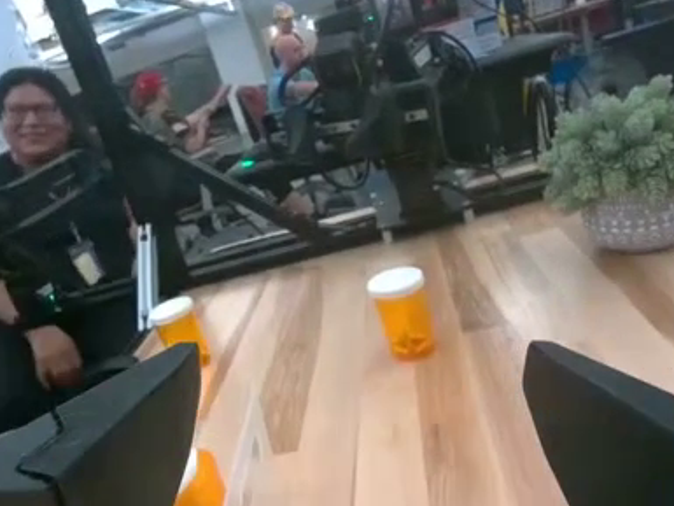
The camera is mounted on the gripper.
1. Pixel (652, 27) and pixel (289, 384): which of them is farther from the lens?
pixel (652, 27)
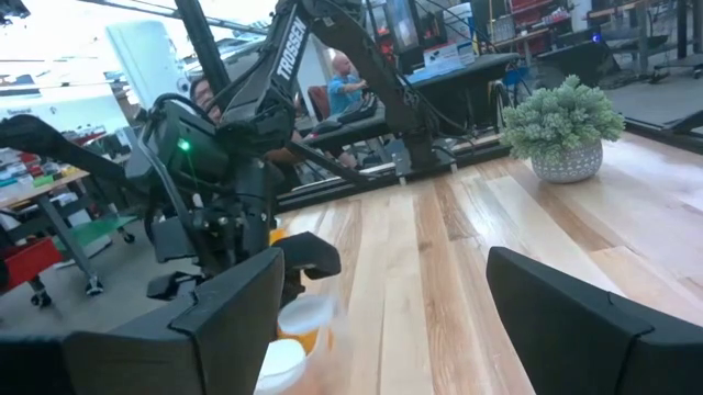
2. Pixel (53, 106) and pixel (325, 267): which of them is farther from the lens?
pixel (53, 106)
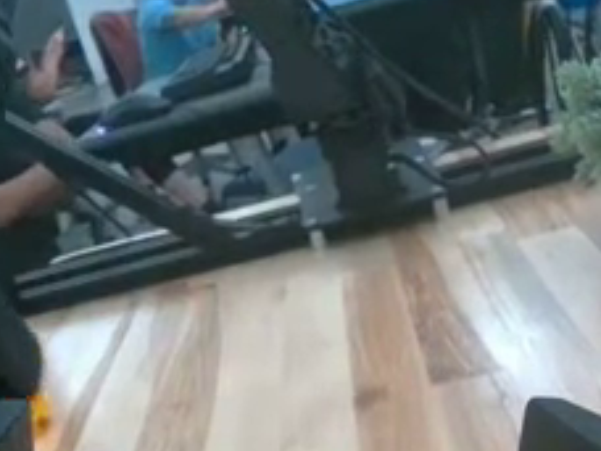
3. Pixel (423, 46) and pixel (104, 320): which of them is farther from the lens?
pixel (423, 46)
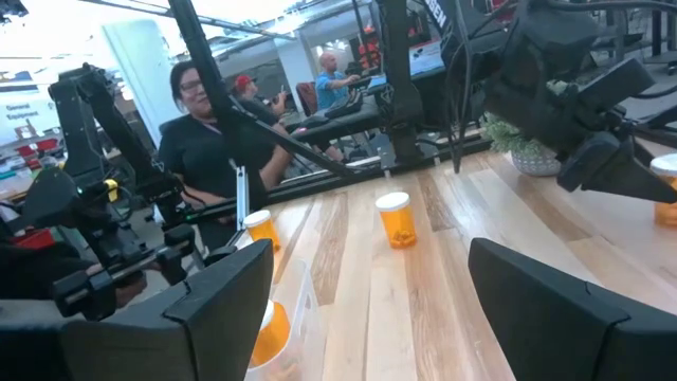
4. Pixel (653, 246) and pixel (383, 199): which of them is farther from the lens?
pixel (383, 199)
